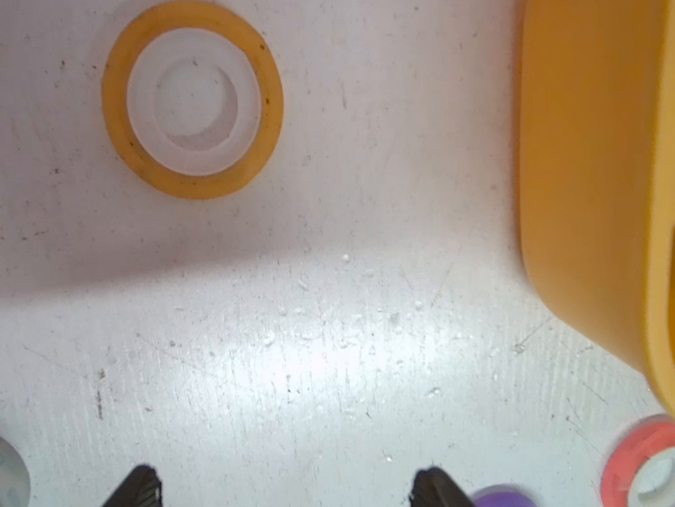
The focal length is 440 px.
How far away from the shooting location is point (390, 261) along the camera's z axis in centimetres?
16.4

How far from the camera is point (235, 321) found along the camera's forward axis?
0.498ft

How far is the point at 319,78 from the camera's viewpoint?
14.2cm

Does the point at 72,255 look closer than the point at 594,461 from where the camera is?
Yes

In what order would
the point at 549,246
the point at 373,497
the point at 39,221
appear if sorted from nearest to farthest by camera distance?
the point at 39,221
the point at 549,246
the point at 373,497

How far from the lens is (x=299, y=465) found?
172mm

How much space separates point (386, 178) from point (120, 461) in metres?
0.135

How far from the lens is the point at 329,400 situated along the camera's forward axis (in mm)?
169

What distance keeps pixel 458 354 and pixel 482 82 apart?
0.096 metres

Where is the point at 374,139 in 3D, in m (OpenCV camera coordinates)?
(0.012, -0.037, 0.152)

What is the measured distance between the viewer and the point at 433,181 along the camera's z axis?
0.530 ft

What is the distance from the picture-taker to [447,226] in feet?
0.548

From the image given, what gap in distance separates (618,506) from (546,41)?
0.655 feet

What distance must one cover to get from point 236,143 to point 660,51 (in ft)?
0.348

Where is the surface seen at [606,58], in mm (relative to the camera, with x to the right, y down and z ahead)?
(68, -47, 121)

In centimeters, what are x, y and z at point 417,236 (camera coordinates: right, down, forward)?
(2.8, -0.6, 16.4)

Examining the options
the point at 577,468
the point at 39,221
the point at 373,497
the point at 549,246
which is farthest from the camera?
the point at 577,468

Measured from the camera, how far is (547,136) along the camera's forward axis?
0.148 m

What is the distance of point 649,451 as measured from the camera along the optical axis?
0.714ft

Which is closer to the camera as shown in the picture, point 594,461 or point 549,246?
point 549,246

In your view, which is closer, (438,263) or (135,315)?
(135,315)

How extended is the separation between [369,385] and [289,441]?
37 mm

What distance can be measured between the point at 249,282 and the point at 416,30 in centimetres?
9.7
